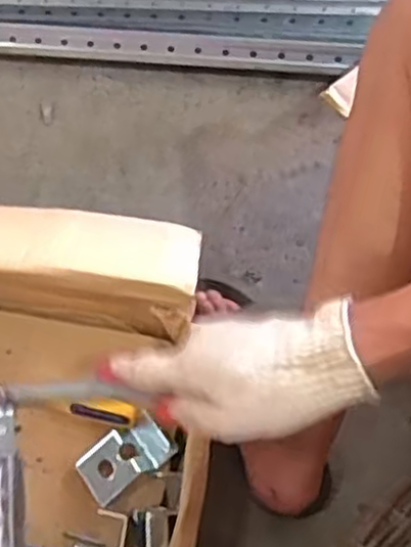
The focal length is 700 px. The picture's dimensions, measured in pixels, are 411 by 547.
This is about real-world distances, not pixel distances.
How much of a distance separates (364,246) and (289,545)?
0.316 metres

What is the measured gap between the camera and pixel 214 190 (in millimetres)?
856

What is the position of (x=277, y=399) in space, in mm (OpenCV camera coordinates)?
(41, 73, 445)

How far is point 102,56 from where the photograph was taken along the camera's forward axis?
913 mm

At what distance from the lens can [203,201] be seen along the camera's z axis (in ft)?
2.776

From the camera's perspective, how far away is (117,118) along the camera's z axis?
0.894m

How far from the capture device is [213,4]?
890mm

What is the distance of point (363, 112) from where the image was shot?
0.564 meters

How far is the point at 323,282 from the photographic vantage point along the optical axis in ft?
1.955

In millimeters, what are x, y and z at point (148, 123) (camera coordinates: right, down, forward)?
(-74, -196, 894)

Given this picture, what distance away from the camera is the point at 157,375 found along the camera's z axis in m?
0.480

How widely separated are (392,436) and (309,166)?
12.48 inches

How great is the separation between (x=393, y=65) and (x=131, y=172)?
1.338 ft

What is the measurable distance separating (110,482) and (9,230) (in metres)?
0.268

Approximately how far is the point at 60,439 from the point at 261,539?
213 millimetres

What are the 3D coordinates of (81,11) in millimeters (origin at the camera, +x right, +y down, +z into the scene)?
(-165, -351, 895)

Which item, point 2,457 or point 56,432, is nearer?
point 2,457

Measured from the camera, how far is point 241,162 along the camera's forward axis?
2.872 ft

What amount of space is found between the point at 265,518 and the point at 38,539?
21.9 centimetres
